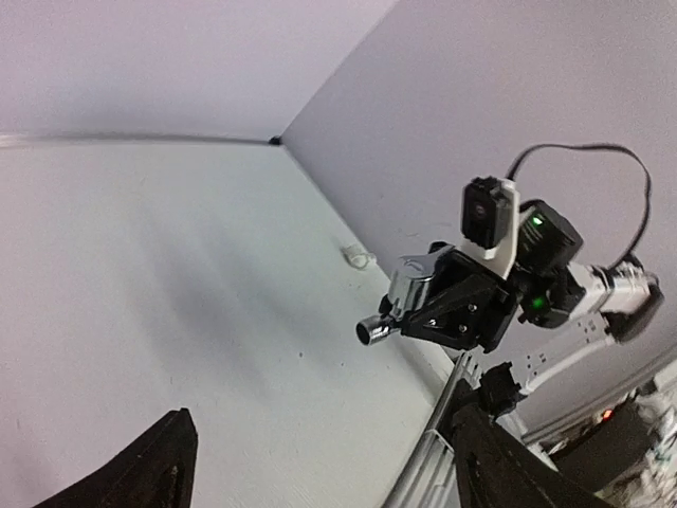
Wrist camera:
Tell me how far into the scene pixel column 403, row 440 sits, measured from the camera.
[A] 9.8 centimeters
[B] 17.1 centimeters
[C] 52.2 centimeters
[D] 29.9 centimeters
C
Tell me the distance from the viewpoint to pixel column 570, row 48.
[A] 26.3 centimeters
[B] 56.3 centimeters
B
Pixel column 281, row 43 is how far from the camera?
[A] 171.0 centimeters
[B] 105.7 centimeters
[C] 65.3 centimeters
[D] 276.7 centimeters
C
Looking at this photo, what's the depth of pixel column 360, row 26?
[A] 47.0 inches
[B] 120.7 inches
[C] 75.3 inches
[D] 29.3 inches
D
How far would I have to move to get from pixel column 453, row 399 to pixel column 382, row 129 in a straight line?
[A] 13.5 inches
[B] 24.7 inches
B
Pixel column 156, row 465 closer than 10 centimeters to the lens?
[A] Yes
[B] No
A
